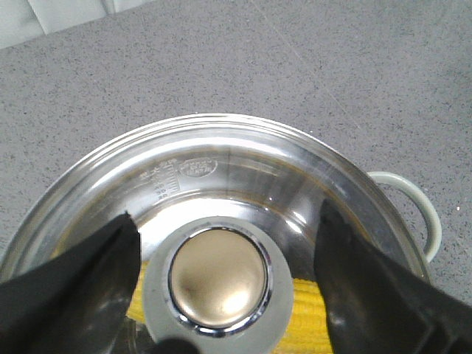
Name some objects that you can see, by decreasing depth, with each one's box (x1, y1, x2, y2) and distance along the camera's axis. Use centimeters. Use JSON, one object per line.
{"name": "stainless steel pot", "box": [0, 114, 428, 281], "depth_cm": 26.5}
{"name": "yellow ridged object", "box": [127, 263, 333, 354], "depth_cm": 22.7}

